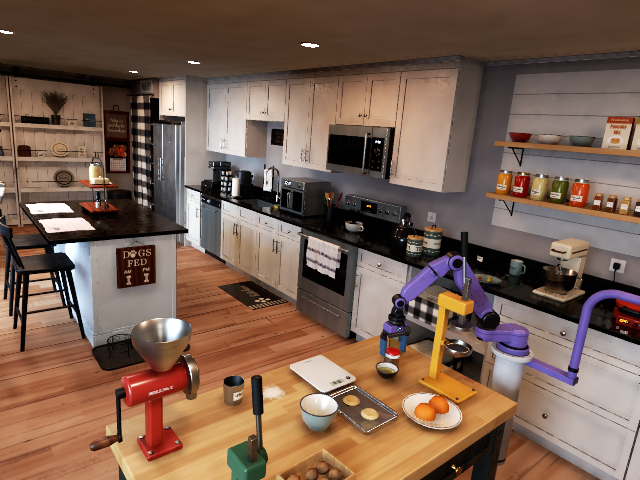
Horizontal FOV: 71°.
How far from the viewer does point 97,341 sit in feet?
11.680

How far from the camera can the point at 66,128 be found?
7.032 m

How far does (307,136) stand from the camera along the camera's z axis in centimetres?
466.4

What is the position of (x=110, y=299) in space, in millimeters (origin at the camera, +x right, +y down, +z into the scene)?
(-1672, 475, 3562)

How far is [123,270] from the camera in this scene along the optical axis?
3.544 meters

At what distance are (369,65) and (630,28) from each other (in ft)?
6.758

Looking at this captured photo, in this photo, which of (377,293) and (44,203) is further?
(44,203)

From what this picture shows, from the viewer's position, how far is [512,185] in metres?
3.341

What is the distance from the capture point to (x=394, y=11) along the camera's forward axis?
7.325ft

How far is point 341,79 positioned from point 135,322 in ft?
9.335

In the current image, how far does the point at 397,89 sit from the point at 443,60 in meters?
0.477

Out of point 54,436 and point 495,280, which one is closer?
point 54,436

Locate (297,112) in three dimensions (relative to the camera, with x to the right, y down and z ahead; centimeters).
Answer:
(-24.1, -136.4, 477.2)

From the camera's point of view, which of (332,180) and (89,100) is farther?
(89,100)

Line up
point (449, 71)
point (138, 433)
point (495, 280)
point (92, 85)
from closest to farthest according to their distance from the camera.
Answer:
point (138, 433), point (495, 280), point (449, 71), point (92, 85)

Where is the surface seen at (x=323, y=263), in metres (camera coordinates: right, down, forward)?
(0.031, 0.210, 3.989)

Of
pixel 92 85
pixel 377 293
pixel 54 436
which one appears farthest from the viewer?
pixel 92 85

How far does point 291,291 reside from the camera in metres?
4.655

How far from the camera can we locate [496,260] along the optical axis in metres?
3.480

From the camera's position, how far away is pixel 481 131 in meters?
3.497

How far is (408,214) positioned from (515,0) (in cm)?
205.0

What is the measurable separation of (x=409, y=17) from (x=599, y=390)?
2256 mm

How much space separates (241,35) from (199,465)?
2804 millimetres
